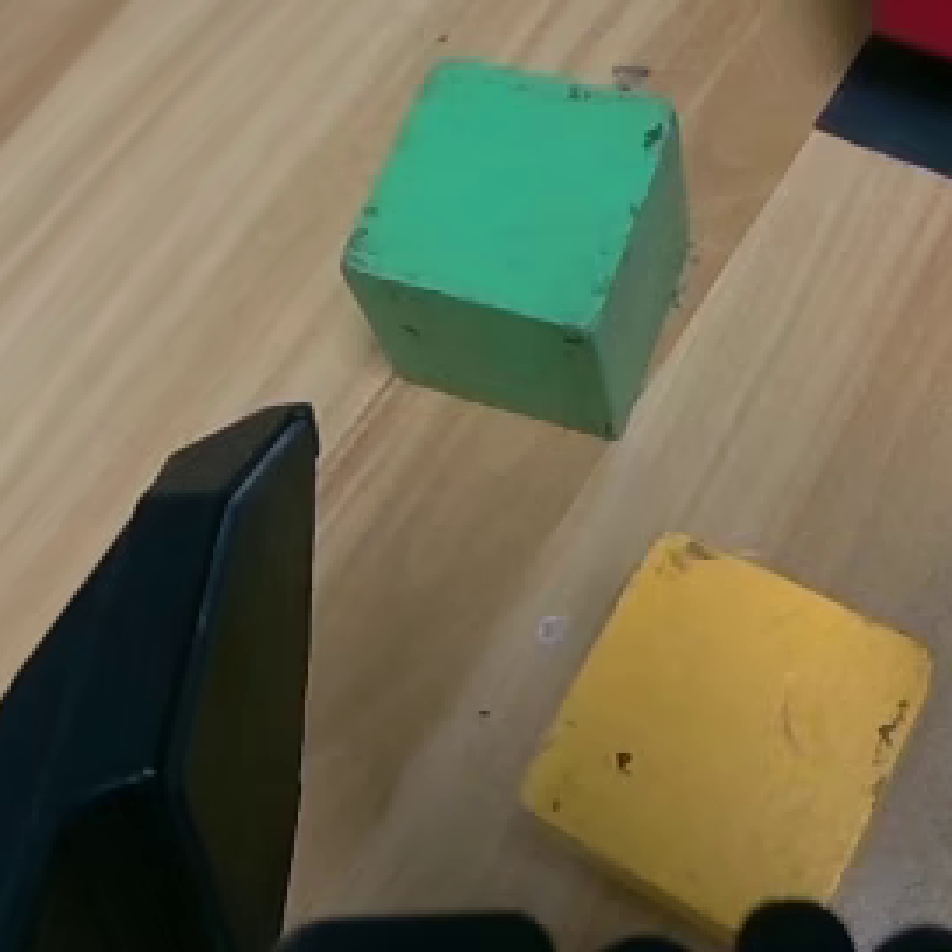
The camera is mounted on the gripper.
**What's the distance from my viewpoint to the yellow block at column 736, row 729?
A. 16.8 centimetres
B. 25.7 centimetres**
A. 16.8 centimetres

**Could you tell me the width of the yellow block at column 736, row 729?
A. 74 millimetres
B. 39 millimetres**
B. 39 millimetres

